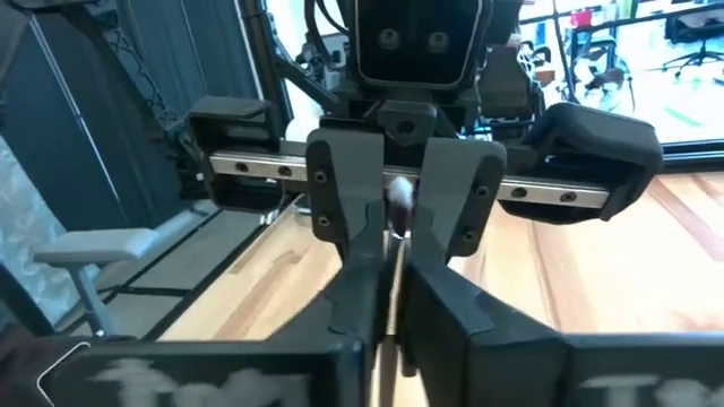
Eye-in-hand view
**The point at (39, 111) or the point at (560, 232), which one's closer? Answer in a sentence.**
Of the two, the point at (560, 232) and the point at (39, 111), the one nearest the camera is the point at (560, 232).

**Okay, the point at (57, 54) versus the point at (456, 31): which one's closer to the camera? Answer in a sentence.**
In the comparison between the point at (57, 54) and the point at (456, 31), the closer to the camera is the point at (456, 31).

**I'd like to know the distance between the point at (39, 111) and the point at (232, 126). Round it. Answer in a sentence.**
Between the point at (39, 111) and the point at (232, 126), the distance is 253 cm.

**does the point at (232, 126) exceed 7.3 cm in distance from the camera**
Yes.

**Tell me the distance between the point at (57, 54) and the point at (98, 175). Round it. Answer in a sentence.**
The 3D distance between the point at (57, 54) and the point at (98, 175) comes to 70 cm.

**how much further is the point at (98, 175) than the point at (643, 253) from the cam
Round it. Answer in a sentence.**
Along the depth axis, the point at (98, 175) lies beyond the point at (643, 253) by 190 cm.

**Based on this photo, what's the distance between the point at (456, 31) and the point at (560, 232)? Round it. Answer in a sentence.**
The direct distance between the point at (456, 31) and the point at (560, 232) works out to 35 cm.

